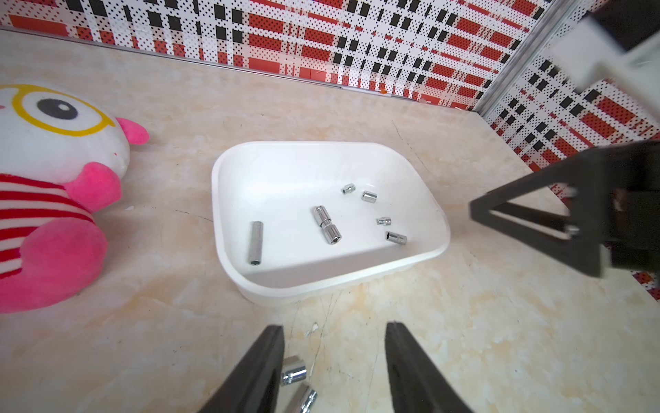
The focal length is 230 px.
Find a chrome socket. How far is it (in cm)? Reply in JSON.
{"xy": [331, 233], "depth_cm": 28.8}
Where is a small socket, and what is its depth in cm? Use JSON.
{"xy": [370, 197], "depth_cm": 34.1}
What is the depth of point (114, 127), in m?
0.220
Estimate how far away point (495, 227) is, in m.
0.181
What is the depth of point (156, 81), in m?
0.372
